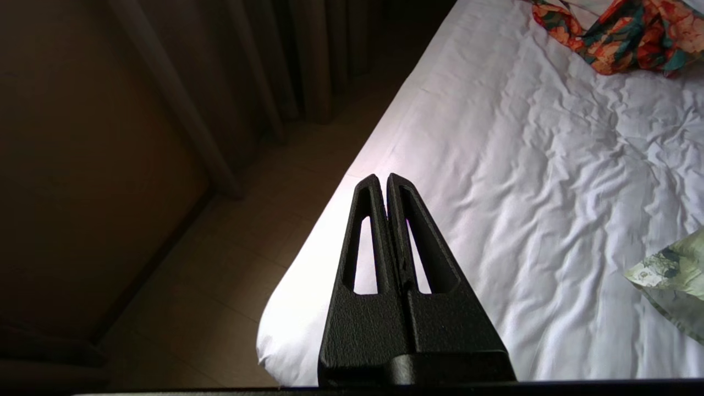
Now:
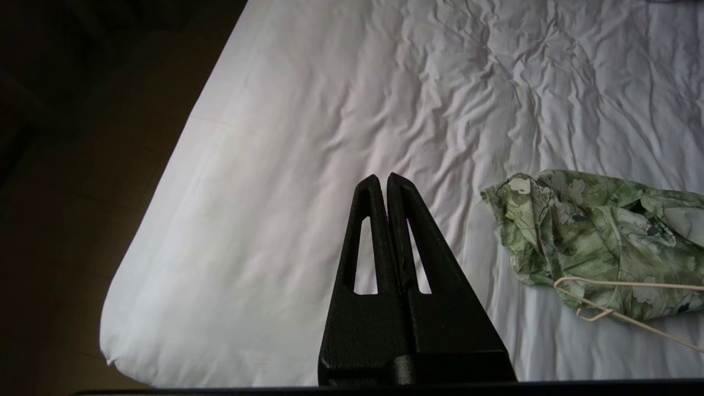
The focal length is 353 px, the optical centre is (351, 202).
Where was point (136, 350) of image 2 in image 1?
[285, 351]
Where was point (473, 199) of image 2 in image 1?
[607, 268]
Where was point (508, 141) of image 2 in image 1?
[645, 216]
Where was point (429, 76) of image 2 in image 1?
[555, 153]
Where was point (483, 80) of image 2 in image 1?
[612, 158]
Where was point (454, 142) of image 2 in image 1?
[583, 211]
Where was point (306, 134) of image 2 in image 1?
[440, 193]
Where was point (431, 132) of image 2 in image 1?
[558, 201]
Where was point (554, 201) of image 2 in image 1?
out of view
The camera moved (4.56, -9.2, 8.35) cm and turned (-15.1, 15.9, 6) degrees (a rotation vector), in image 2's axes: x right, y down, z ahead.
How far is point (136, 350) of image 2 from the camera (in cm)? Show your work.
Match in image 1: (285, 351)
Lens distortion: small
With the camera's turn undone = (285, 351) rotated by (15.1, -15.9, -6) degrees = (197, 269)
Shift in y = 269 - 350 = -81 px
Pixels from centre = 269 - 202 = 67 px
Depth = (focal length * move down - pixels from centre * move ahead) / shift = (353 * (-9.2) - 67 * 8.35) / (-81) = (-3247.6 - 559.45) / (-81) = -3807.05 / (-81) = 47.0 cm
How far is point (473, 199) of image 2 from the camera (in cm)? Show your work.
Match in image 1: (607, 268)
Lens distortion: small
With the camera's turn undone = (607, 268) rotated by (15.1, -15.9, -6) degrees = (479, 153)
Shift in y = 153 - 199 = -46 px
Pixels from centre = 153 - 202 = -49 px
Depth = (focal length * move down - pixels from centre * move ahead) / shift = (353 * (-9.2) - (-49) * 8.35) / (-46) = (-3247.6 - (-409.15)) / (-46) = -2838.45 / (-46) = 61.7 cm
